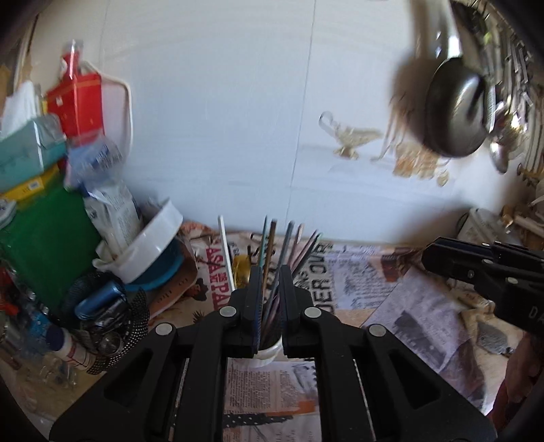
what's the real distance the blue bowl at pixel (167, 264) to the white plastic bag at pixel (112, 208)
Approximately 15.9 cm
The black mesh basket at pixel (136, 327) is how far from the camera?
Approximately 25.7 cm
